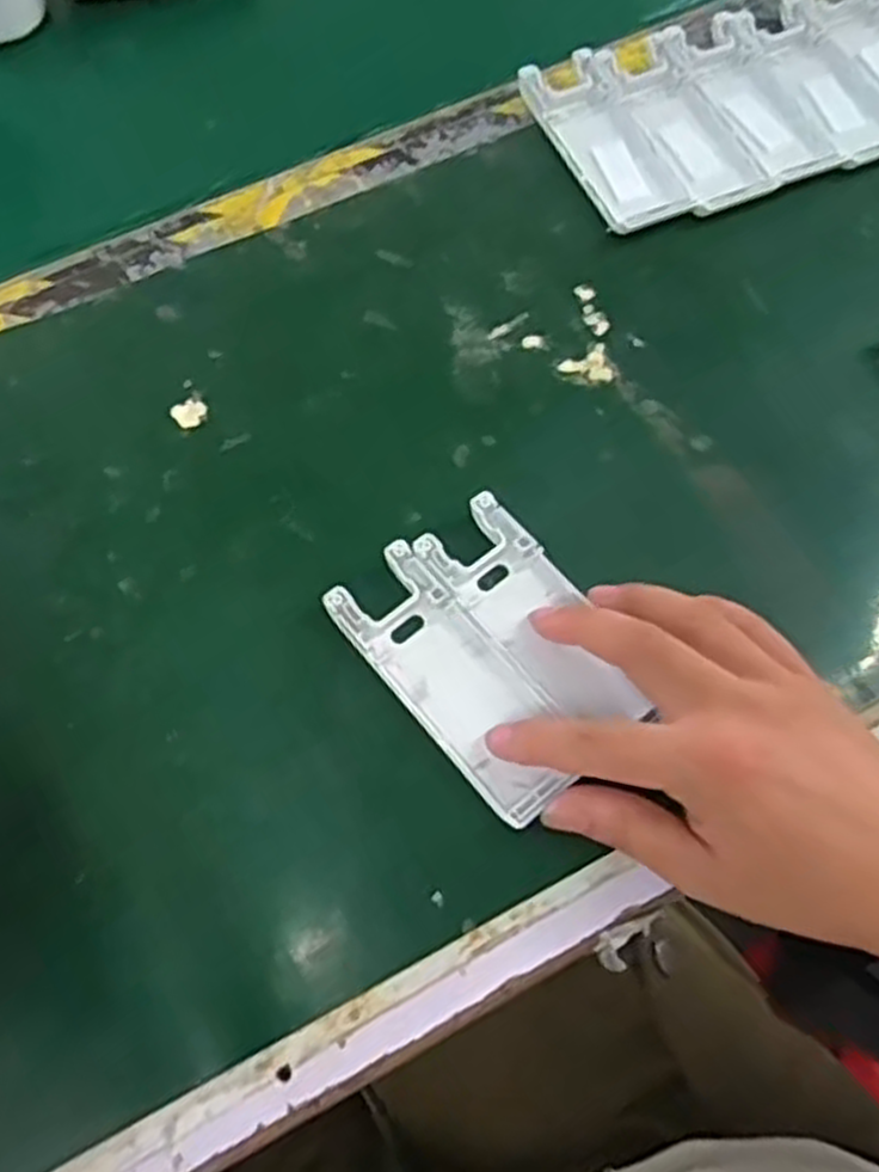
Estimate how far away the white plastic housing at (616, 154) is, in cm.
44.1
